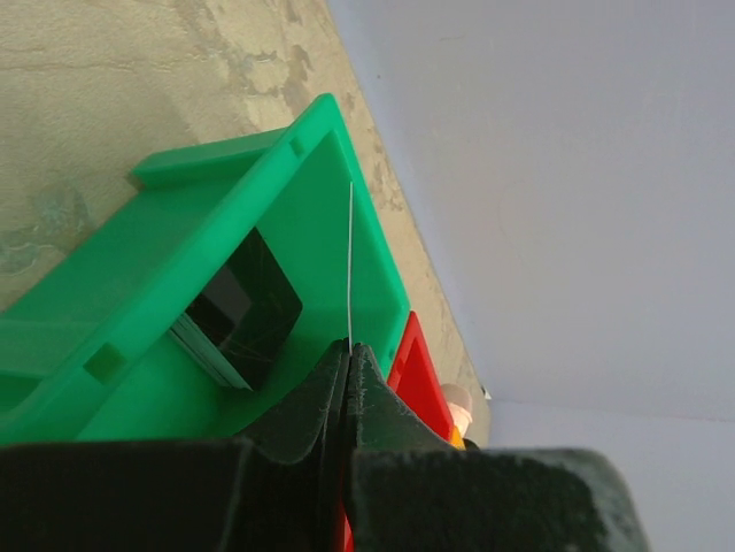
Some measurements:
Need to know how much deeper the spot at pixel (644, 327) is than the spot at pixel (311, 175).
~396 mm
How far away does the spot at pixel (146, 73) sit from the point where this was shot?
~186 mm
Distance from the spot at pixel (410, 48) to the spot at pixel (644, 327)?
~457 mm
